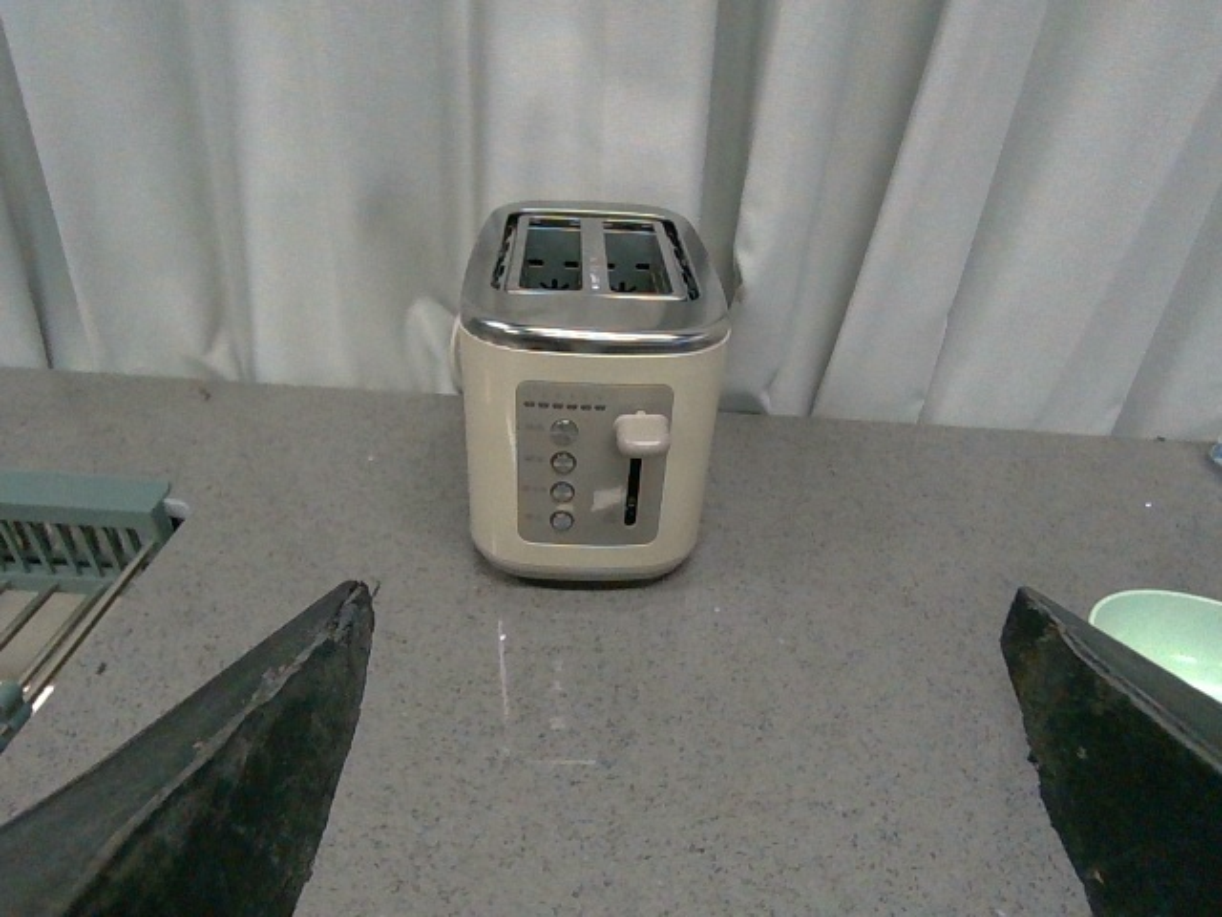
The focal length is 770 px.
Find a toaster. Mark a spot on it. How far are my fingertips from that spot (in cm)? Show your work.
Where the fingertips would meet: pixel (687, 608), depth ≈ 10.2 cm
Toaster: pixel (592, 333), depth ≈ 38.8 cm
Forward = object depth − fingertip depth = 38.8 − 10.2 = 28.6 cm
Right of the fingertips ≈ -1.9 cm
Down from the fingertips ≈ -8.8 cm
Total distance = √(forward² + right² + down²) = √(28.6² + (-1.9)² + (-8.8)²) = 30.0 cm
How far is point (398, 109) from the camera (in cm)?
57.9
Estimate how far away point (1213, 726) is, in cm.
7.2
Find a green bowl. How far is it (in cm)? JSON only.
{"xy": [1173, 629], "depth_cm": 43.9}
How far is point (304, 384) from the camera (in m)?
0.715
